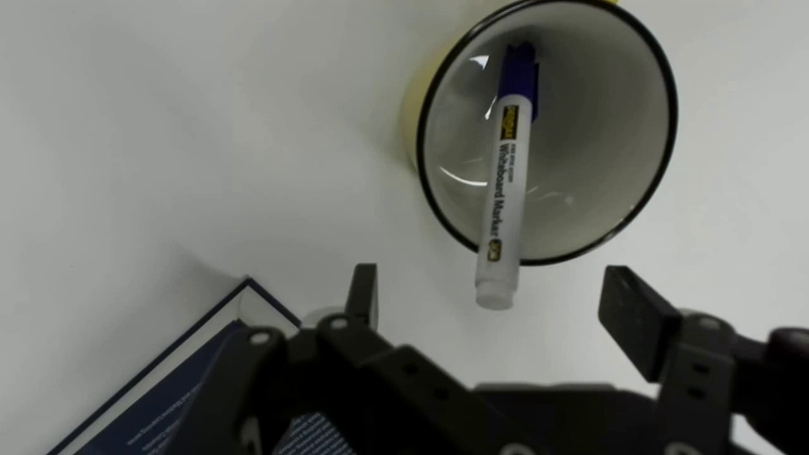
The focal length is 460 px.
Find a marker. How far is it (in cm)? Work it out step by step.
Location: (515, 106)
Edges: (490, 173), (525, 177)
Size in the image = √((525 − 490)² + (177 − 173)²) = 35 px
Physical size ≈ 1.3 cm
Distance = focal length × physical size / size in the image = 460 × 1.3 / 35 = 17.1 cm
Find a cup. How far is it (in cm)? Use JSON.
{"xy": [605, 125], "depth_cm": 21.4}
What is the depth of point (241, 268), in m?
0.261
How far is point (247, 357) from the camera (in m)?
0.103
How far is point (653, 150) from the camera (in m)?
0.190
